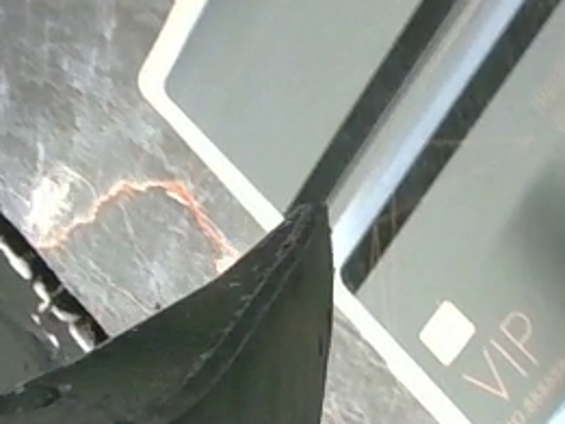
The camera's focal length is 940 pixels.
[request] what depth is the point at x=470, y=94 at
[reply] 18.4 centimeters
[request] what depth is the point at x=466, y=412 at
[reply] 19.6 centimeters
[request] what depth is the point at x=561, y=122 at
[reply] 17.1 centimeters
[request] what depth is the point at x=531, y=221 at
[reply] 17.7 centimeters
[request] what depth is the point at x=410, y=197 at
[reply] 19.6 centimeters
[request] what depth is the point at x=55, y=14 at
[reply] 28.1 centimeters
